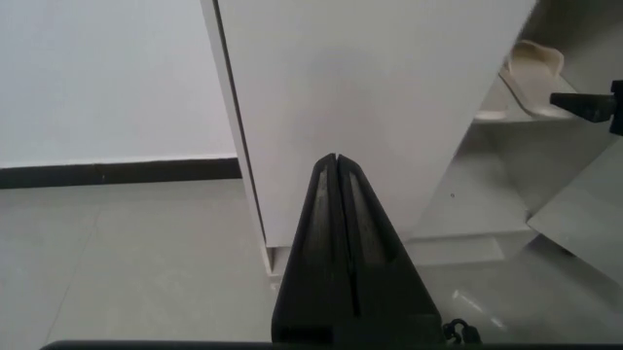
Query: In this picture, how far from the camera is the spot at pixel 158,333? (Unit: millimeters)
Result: 589
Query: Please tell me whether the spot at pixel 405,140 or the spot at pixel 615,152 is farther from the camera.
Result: spot at pixel 615,152
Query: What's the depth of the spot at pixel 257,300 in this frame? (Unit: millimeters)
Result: 635
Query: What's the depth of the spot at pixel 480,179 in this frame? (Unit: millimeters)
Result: 666
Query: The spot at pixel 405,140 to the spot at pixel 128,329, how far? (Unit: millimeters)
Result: 612
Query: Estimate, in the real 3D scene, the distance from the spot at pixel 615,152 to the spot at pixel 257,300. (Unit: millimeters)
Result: 643
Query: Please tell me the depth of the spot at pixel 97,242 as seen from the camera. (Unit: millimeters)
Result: 692
